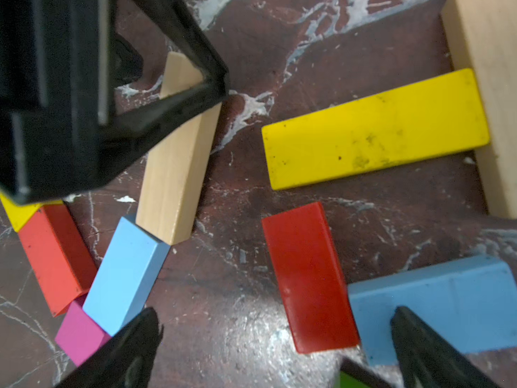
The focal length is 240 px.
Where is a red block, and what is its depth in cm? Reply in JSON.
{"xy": [310, 278], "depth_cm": 10.8}
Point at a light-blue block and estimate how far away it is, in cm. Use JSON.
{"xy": [135, 258], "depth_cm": 13.4}
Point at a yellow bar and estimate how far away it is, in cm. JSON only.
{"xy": [418, 121], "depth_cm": 9.9}
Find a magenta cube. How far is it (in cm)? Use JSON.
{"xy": [81, 338], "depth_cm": 14.1}
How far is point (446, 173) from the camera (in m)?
0.108
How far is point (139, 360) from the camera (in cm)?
8.3
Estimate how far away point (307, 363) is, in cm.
12.1
